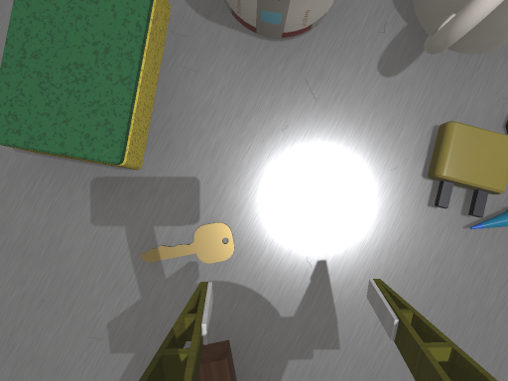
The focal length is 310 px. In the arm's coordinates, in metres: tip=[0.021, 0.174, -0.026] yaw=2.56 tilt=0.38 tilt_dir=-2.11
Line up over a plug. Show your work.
Plug: at (469, 164)
Where the gripper would land: (279, 265)
Error right in the picture ≈ 0.113 m
Error up in the picture ≈ 0.061 m
Picture right, in the arm's axes = (cos(yaw), sin(yaw)) = (cos(2.56), sin(2.56)) = (-0.836, 0.549)
Picture up, in the arm's axes = (-sin(yaw), cos(yaw)) = (-0.549, -0.836)
Move = error right × picture right + error up × picture up = 0.113 × (-0.836, 0.549) + 0.061 × (-0.549, -0.836) = (-0.128, 0.011) m
Target = tip + move = (0.021, 0.174) + (-0.128, 0.011) = (-0.107, 0.185) m
Distance to move = √((-0.128)² + 0.011²) = 0.128 m
Already lined up (within 0.02 m)? 0.128 ≥ 0.02, so no
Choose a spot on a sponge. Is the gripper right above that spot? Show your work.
Sponge: at (82, 77)
Where the gripper would land: (279, 265)
Error right in the picture ≈ -0.104 m
Error up in the picture ≈ 0.105 m
Picture right, in the arm's axes = (cos(yaw), sin(yaw)) = (cos(2.56), sin(2.56)) = (-0.836, 0.549)
Picture up, in the arm's axes = (-sin(yaw), cos(yaw)) = (-0.549, -0.836)
Move = error right × picture right + error up × picture up = -0.104 × (-0.836, 0.549) + 0.105 × (-0.549, -0.836) = (0.029, -0.145) m
Target = tip + move = (0.021, 0.174) + (0.029, -0.145) = (0.050, 0.029) m
Distance to move = √(0.029² + (-0.145)²) = 0.148 m
Lined up (within 0.02 m)? 0.148 ≥ 0.02, so no
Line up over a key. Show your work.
Key: at (200, 245)
Where the gripper would land: (279, 265)
Error right in the picture ≈ -0.048 m
Error up in the picture ≈ 0.014 m
Picture right, in the arm's axes = (cos(yaw), sin(yaw)) = (cos(2.56), sin(2.56)) = (-0.836, 0.549)
Picture up, in the arm's axes = (-sin(yaw), cos(yaw)) = (-0.549, -0.836)
Move = error right × picture right + error up × picture up = -0.048 × (-0.836, 0.549) + 0.014 × (-0.549, -0.836) = (0.032, -0.038) m
Target = tip + move = (0.021, 0.174) + (0.032, -0.038) = (0.053, 0.136) m
Distance to move = √(0.032² + (-0.038)²) = 0.050 m
Already lined up (within 0.02 m)? 0.050 ≥ 0.02, so no
